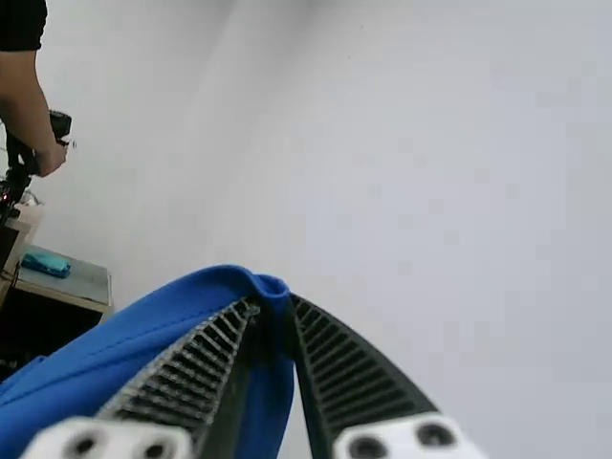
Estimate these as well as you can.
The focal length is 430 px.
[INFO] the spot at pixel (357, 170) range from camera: 32 inches
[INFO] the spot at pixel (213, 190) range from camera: 49 inches
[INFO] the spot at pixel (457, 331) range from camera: 21 inches
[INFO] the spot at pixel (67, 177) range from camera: 55 inches
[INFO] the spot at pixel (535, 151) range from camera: 22 inches
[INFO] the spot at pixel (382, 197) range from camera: 29 inches
